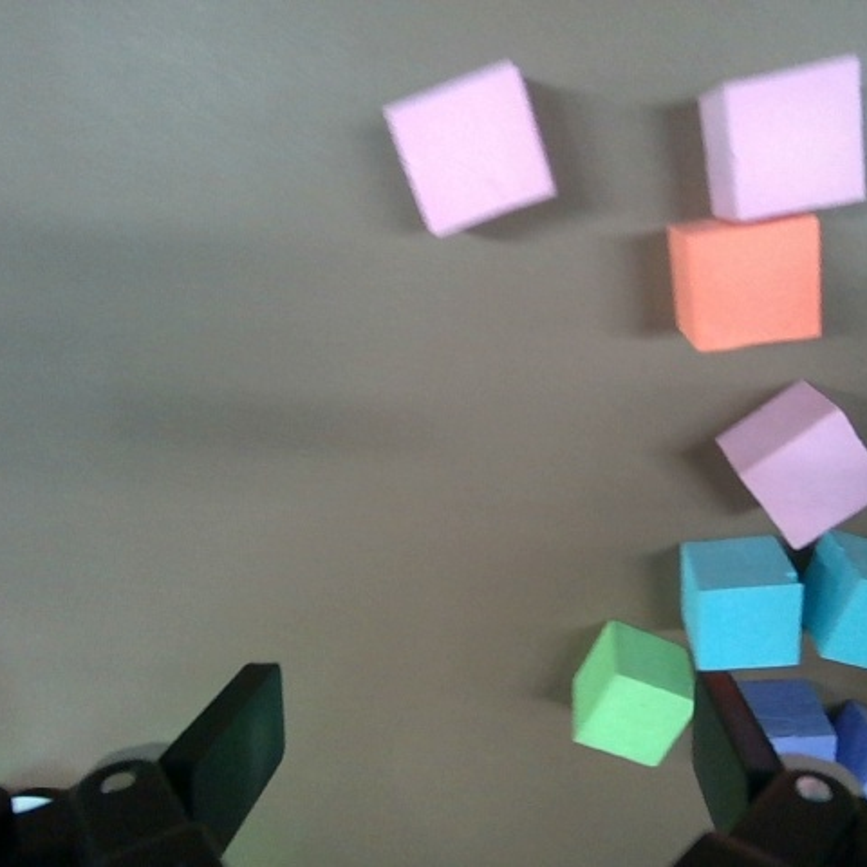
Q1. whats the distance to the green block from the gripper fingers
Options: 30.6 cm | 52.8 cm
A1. 30.6 cm

